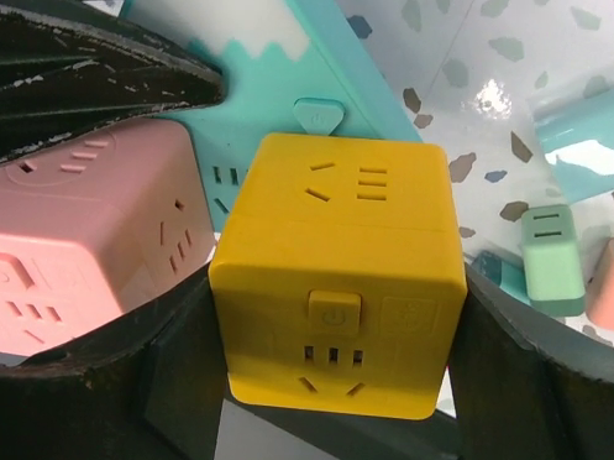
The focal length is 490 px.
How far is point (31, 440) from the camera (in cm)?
5.5
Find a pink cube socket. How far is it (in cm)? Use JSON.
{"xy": [59, 240], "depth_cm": 11.9}
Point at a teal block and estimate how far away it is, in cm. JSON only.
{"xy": [551, 254], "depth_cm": 23.4}
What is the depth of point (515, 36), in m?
0.227
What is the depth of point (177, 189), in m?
0.158
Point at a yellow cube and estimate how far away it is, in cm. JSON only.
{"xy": [337, 268], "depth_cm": 10.7}
